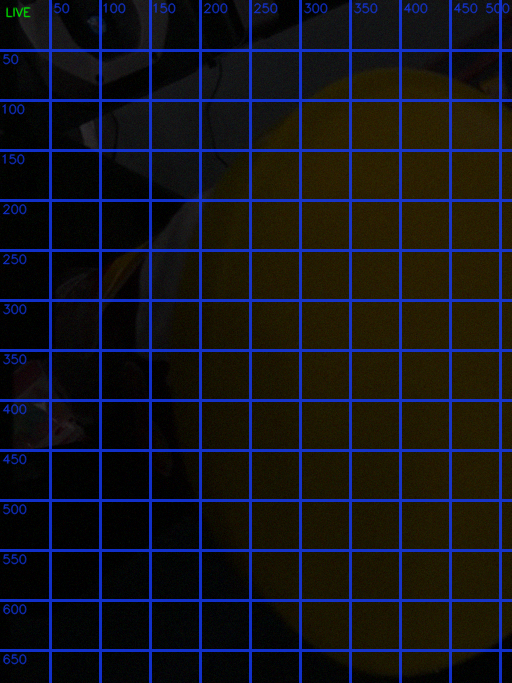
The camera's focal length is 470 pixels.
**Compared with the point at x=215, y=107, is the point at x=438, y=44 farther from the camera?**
yes

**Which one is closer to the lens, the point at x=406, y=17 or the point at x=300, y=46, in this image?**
the point at x=300, y=46

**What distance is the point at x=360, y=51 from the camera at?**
1.55 m

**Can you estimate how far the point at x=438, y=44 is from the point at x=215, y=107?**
1.05 m

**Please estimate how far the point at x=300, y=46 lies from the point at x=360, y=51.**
0.25 m

